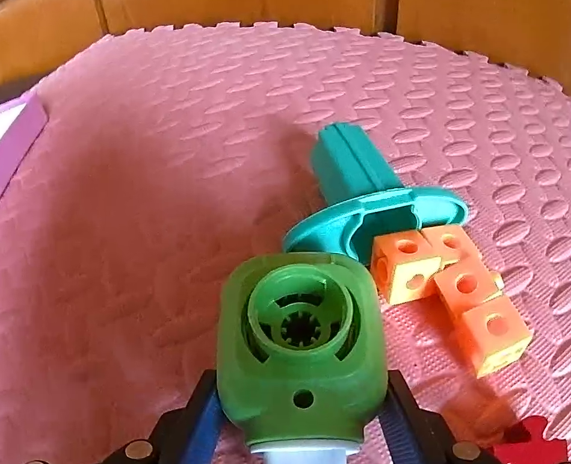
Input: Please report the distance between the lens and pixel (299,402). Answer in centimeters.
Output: 8.7 centimeters
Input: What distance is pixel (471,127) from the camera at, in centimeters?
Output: 22.4 centimeters
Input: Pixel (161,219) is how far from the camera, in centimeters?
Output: 17.7 centimeters
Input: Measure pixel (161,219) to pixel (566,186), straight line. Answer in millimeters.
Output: 242 millimeters
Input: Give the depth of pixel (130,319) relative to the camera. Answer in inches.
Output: 5.6 inches
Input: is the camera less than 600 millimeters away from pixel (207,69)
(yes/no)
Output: Yes
